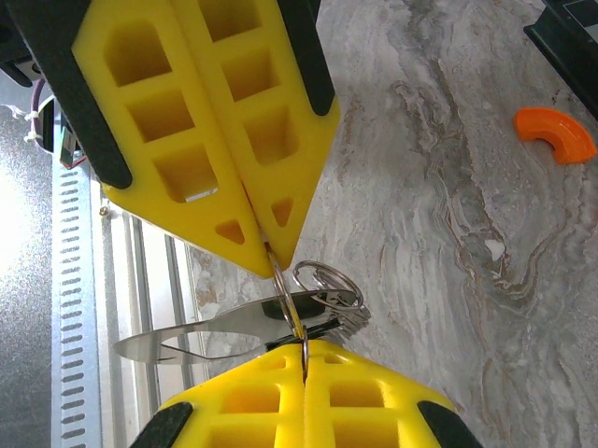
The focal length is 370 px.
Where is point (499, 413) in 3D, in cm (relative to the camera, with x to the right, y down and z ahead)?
(16.5, 15.6, 29.9)

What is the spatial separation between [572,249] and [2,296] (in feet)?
1.799

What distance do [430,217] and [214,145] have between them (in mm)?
330

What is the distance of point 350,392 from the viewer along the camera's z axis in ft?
0.238

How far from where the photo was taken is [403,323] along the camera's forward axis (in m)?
0.328

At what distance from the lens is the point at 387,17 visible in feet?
1.584

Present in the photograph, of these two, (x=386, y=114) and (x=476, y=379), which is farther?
(x=386, y=114)

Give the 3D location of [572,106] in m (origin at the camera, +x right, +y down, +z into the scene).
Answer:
(0.319, -0.138, 0.424)

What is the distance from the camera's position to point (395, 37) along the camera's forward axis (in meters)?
0.467

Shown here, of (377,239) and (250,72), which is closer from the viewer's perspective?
(250,72)

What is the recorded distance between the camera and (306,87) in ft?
0.255

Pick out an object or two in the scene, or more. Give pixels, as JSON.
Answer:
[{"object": "keyring", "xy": [290, 303]}]

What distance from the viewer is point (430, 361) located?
31.5cm

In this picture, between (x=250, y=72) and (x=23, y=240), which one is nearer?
(x=250, y=72)

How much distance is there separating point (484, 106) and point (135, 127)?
1.466 ft

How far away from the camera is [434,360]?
0.315 meters

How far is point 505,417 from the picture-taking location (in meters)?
0.298

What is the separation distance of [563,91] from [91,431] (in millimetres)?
603
